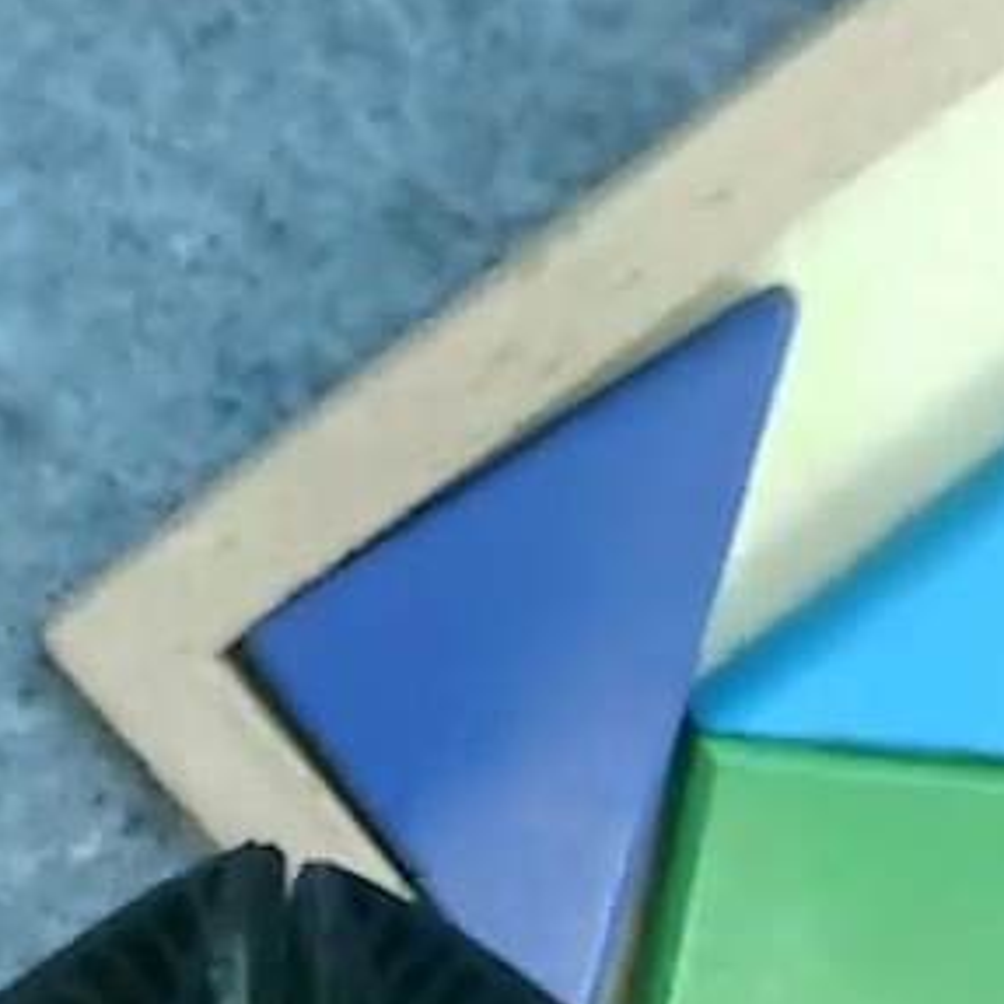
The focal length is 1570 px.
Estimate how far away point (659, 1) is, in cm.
11.2
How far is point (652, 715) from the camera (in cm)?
12.1
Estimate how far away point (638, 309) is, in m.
0.113
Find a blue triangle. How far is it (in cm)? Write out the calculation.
Position in the image: (488, 676)
Edge pixels: (350, 562), (698, 656)
Size in the image = √((698 − 350)² + (656 − 562)²) = 360 px
True size ≈ 2.7 cm
Distance from the camera = focal length × true size ÷ size in the image = 1570 × 2.7 ÷ 360 = 11.8 cm
